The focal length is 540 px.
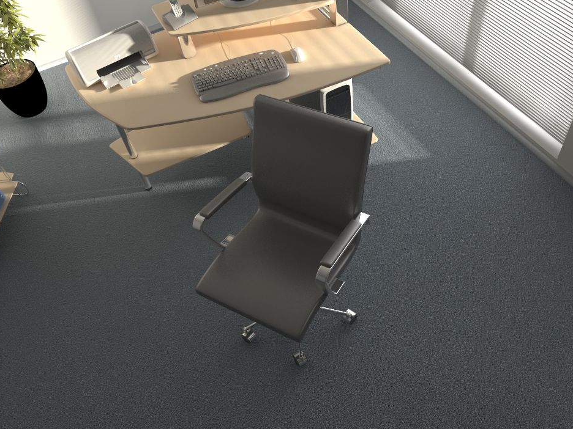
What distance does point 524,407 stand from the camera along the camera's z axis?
2.29 meters

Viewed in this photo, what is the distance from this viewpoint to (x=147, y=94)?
271 centimetres

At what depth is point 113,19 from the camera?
13.9 ft

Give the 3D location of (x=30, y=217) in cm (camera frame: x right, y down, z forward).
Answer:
(-155, 2, 327)

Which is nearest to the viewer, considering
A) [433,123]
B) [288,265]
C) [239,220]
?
[288,265]

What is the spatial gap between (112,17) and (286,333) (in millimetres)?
3272

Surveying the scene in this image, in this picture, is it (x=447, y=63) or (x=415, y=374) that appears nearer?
(x=415, y=374)

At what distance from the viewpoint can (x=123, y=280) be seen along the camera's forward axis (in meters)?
2.91

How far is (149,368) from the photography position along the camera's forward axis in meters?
2.58

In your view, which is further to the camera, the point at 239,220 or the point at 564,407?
the point at 239,220

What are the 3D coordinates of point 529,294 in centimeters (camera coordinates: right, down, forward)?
(116, 38, 261)

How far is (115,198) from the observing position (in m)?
3.29

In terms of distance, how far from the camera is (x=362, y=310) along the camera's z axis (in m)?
2.65

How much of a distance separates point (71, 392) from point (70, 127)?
1.96m

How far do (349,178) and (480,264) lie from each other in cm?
108

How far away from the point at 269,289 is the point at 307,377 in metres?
0.58

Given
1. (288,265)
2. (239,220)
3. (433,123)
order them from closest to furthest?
(288,265) < (239,220) < (433,123)

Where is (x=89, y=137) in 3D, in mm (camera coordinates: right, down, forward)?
(-1346, -524, 3673)

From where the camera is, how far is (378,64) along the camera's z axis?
8.74 feet

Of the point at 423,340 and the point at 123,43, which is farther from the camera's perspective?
the point at 123,43

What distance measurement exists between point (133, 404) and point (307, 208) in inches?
47.6

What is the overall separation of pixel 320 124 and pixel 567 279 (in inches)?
60.2

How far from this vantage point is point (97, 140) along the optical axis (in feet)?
12.0
